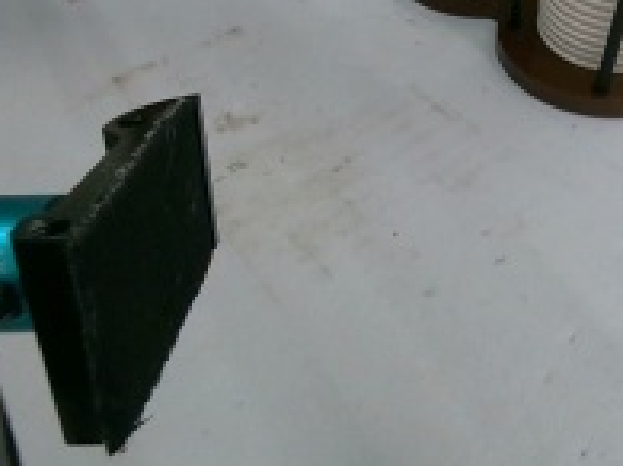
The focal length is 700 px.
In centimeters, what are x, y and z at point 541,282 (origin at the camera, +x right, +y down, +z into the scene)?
(9.0, 1.9, 26.6)

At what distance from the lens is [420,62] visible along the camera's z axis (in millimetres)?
358

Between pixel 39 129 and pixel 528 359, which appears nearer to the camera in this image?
pixel 528 359

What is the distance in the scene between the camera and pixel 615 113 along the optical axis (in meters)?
0.31

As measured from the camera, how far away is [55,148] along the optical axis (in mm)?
347

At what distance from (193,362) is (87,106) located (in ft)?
0.54

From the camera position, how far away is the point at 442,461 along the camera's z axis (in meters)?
0.23

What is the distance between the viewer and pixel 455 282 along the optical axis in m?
0.27

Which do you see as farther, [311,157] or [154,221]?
[311,157]

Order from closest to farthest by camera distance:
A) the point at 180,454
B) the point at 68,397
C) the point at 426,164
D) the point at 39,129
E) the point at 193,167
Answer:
the point at 68,397 < the point at 193,167 < the point at 180,454 < the point at 426,164 < the point at 39,129

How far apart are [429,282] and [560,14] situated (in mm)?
153

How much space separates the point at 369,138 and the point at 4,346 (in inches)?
6.75

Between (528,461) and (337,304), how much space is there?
9.0 cm

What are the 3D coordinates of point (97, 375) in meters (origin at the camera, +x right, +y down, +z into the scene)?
(-0.022, 0.015, 0.079)

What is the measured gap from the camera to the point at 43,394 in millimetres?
265

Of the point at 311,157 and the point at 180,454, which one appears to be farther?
the point at 311,157

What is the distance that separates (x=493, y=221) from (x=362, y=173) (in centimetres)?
6.3

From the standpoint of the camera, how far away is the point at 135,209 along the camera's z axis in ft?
0.29

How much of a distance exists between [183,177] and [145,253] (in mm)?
18

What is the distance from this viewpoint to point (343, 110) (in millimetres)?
341

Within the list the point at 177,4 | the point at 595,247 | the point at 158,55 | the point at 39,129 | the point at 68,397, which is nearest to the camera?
the point at 68,397

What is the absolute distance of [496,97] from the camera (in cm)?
33.4

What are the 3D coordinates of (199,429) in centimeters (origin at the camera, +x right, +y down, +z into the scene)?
(-3.7, 6.6, 24.9)
